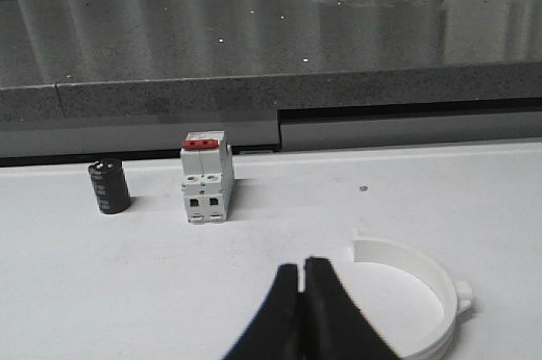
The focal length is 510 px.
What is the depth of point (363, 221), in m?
0.460
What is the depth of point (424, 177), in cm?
52.0
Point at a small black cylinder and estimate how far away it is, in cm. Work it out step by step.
Location: (109, 186)
Endpoints: (102, 158), (116, 213)
Span in pixels = sqrt((116 - 102)^2 + (213 - 158)^2) = 57 px
Physical span ≈ 5.4 cm
Depth = focal length * physical span / span in pixels = 510 * 5.4 / 57 = 48.3 cm
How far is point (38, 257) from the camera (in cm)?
44.3
